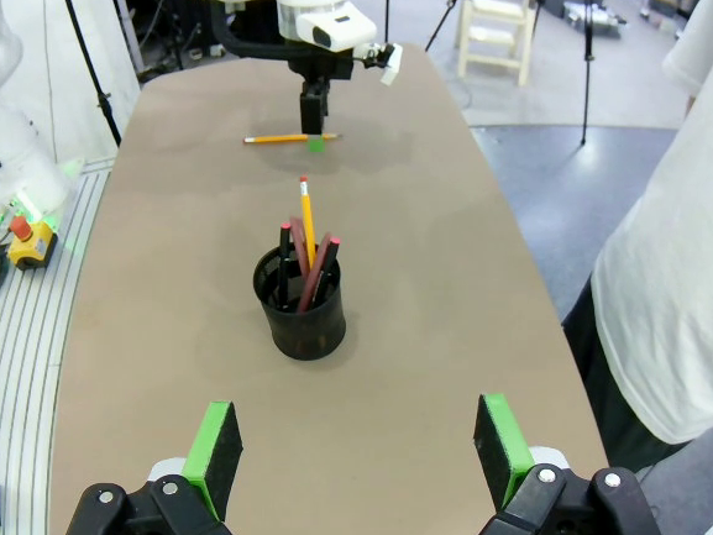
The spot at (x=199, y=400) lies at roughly 43.9 cm from the camera.
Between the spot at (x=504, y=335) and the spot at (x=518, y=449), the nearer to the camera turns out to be the spot at (x=518, y=449).
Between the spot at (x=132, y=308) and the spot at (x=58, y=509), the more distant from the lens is the spot at (x=132, y=308).
